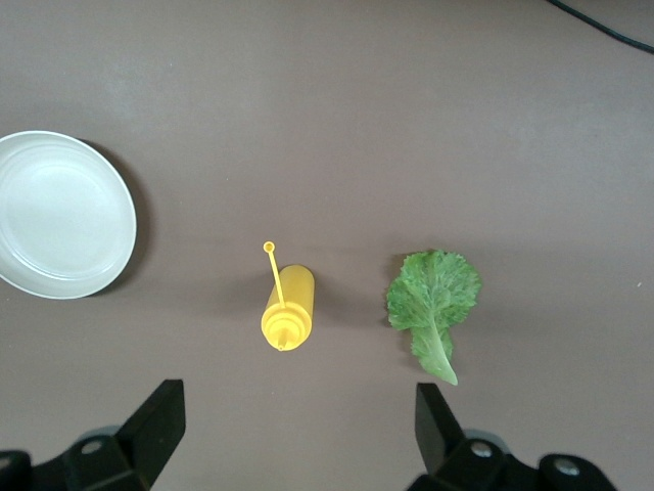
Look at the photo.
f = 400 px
Q1. If the robot visits the leaf first and then the bottle at (288, 317), which way does it travel between them, right or left?
A1. left

Q2. For an arm entering from the left edge of the camera's view, which of the leaf or the bottle at (288, 317) is first in line?
A2. the bottle

